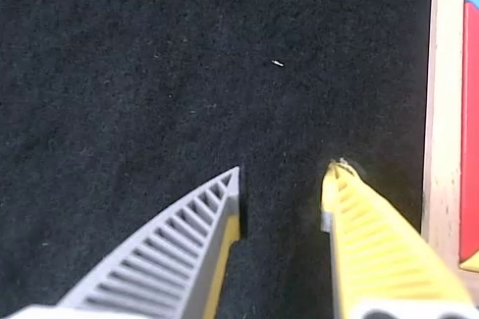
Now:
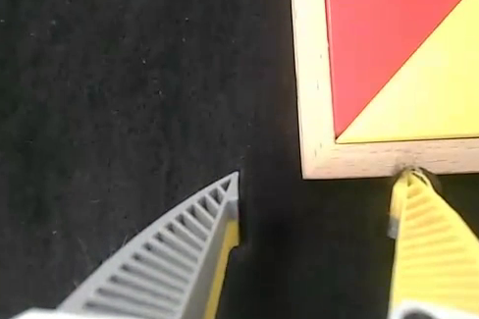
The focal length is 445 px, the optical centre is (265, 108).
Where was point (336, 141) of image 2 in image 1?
[459, 266]
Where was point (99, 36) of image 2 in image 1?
[250, 124]
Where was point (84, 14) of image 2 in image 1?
[240, 103]
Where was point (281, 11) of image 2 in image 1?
[415, 131]
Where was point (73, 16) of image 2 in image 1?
[230, 102]
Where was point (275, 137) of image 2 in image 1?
hidden
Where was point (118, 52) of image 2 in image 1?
[263, 141]
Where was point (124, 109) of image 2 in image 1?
[260, 193]
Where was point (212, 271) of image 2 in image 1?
on the gripper
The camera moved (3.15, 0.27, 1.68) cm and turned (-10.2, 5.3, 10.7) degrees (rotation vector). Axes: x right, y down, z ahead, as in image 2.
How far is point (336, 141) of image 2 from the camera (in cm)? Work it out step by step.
Match in image 1: (459, 266)
Lens distortion: small
Without the rotation = (459, 266) rotated by (10.2, -5.3, -10.7) degrees = (422, 146)
Shift in x = 422 - 336 = 86 px
Pixels from centre = 422 - 265 = 157 px
Depth = (focal length * move right - pixels from centre * move ahead) / shift = (445 * 3.15 - 157 * 1.68) / 86 = (1401.75 - 263.76) / 86 = 1137.99 / 86 = 13.2 cm
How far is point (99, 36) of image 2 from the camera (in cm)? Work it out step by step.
Match in image 1: (250, 124)
Lens distortion: small
Without the rotation = (250, 124) rotated by (10.2, -5.3, -10.7) degrees = (204, 51)
Shift in x = 204 - 99 = 105 px
Pixels from centre = 204 - 265 = -61 px
Depth = (focal length * move right - pixels from centre * move ahead) / shift = (445 * 3.15 - (-61) * 1.68) / 105 = (1401.75 - (-102.48)) / 105 = 1504.23 / 105 = 14.3 cm
